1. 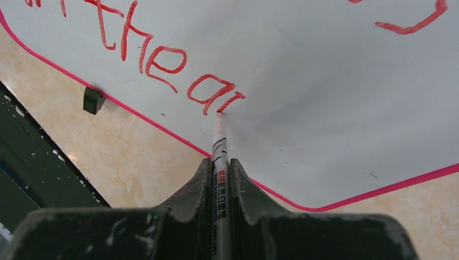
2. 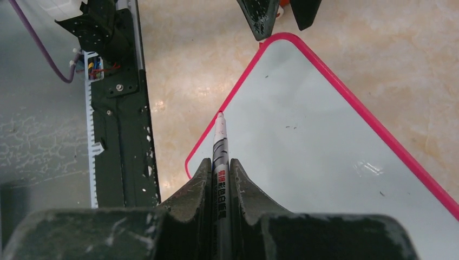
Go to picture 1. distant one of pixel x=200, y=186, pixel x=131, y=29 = pixel x=131, y=29
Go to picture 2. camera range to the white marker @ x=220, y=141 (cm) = 15.1
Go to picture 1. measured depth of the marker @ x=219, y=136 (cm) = 15.5
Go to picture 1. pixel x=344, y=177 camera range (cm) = 19.1
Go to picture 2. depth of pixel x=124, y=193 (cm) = 42.5
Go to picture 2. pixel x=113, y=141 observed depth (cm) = 44.8
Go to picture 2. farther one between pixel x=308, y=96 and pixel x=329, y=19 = pixel x=329, y=19
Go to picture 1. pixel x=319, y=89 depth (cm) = 13.8
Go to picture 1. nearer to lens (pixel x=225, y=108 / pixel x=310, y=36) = pixel x=310, y=36
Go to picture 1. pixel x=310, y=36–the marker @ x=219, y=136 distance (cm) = 7.9
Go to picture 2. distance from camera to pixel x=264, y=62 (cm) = 23.3
